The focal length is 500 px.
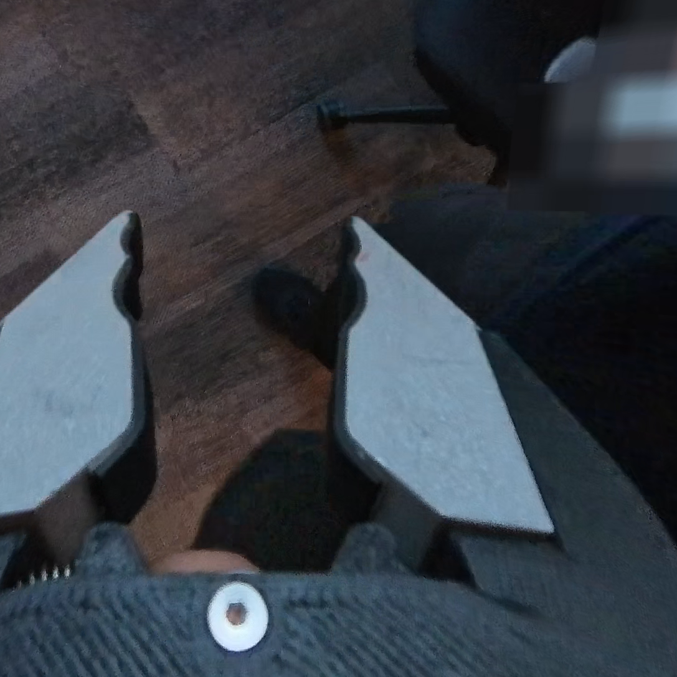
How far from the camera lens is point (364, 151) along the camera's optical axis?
1054 millimetres

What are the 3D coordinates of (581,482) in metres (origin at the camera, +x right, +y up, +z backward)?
(0.030, -0.018, -0.077)

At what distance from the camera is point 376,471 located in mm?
73

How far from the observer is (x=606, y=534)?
0.237 ft

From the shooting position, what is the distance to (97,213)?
3.040 feet

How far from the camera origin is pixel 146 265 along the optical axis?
0.970 meters

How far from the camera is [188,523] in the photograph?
3.531 ft

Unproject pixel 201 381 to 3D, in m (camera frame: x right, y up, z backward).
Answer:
(-0.296, -0.085, -1.038)

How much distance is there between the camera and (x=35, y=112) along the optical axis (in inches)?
33.96

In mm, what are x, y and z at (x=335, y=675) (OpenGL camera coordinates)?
(-1, -30, -52)

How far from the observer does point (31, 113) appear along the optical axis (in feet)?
2.823

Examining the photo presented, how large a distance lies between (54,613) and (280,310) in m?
0.950

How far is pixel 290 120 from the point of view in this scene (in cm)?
100.2
